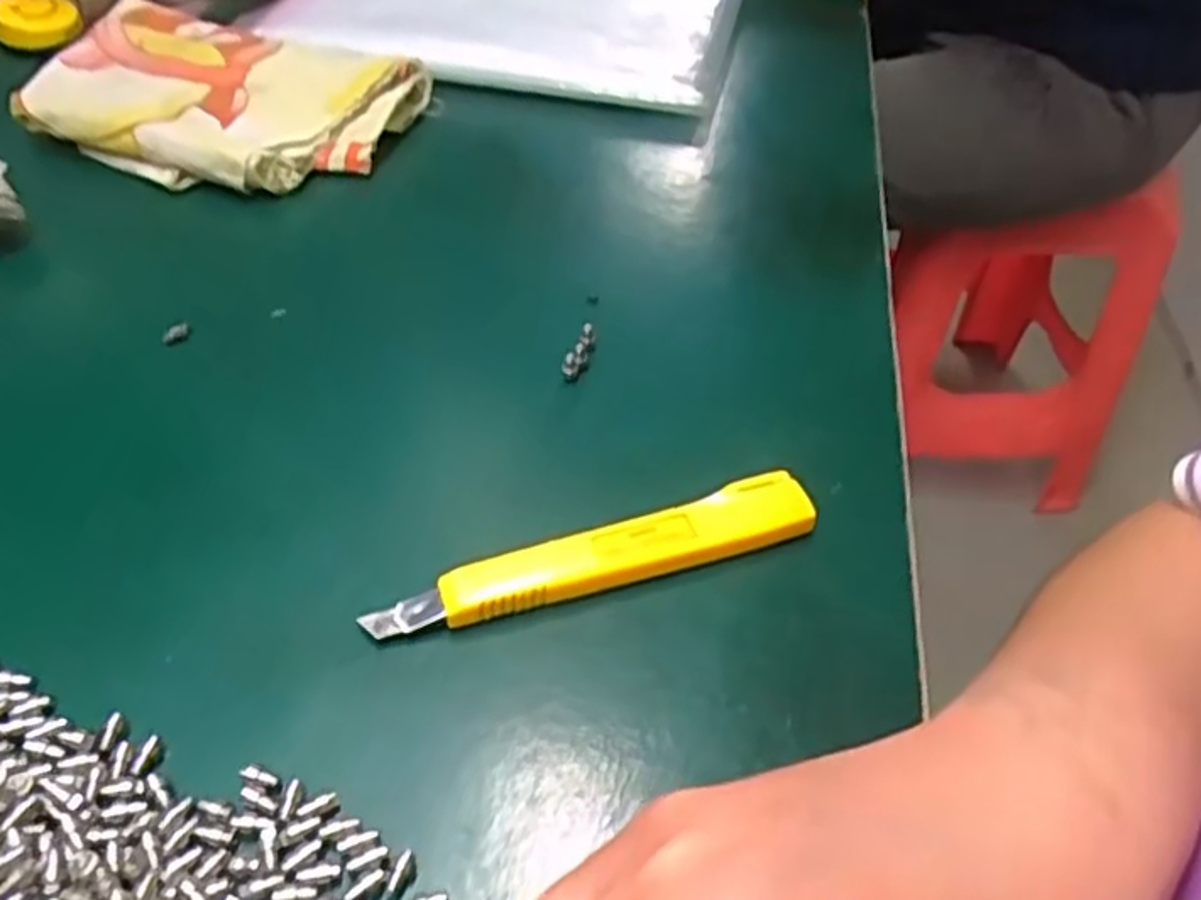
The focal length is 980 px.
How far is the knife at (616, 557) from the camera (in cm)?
28.7
